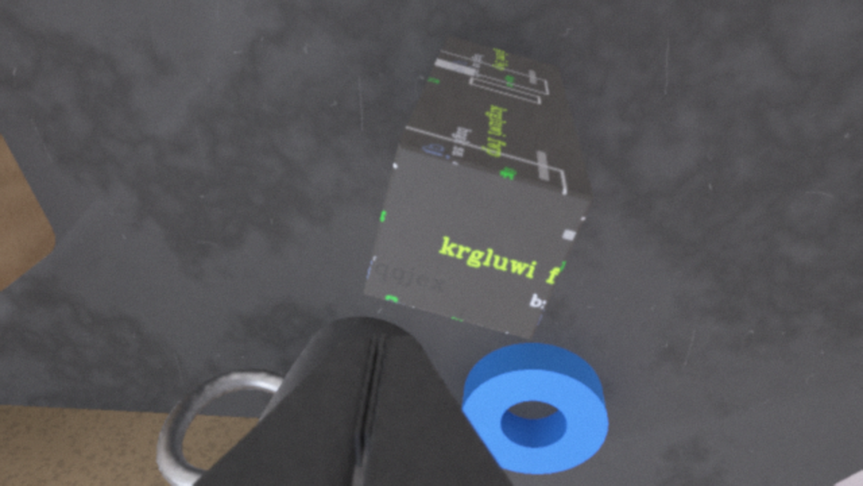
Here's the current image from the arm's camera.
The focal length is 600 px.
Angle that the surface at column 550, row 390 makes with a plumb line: 90 deg
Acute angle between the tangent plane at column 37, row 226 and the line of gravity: 0 deg
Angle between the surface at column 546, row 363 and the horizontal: 89 deg
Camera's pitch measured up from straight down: 31 deg
